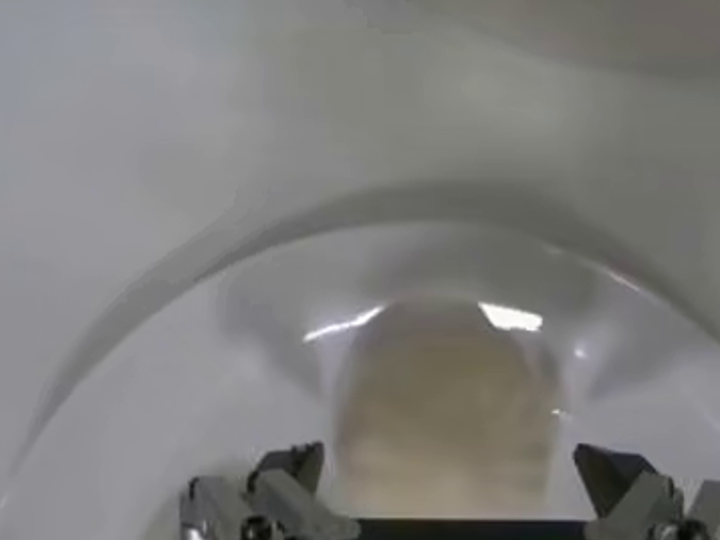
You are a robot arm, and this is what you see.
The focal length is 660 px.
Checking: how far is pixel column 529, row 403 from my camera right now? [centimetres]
25.2 centimetres
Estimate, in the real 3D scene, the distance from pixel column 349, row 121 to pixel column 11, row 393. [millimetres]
169 millimetres
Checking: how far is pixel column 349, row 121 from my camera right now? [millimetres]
275 millimetres
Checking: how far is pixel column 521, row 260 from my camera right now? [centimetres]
24.7 centimetres
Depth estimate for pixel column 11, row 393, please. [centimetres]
26.3 centimetres
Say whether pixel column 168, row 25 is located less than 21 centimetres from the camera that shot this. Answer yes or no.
No
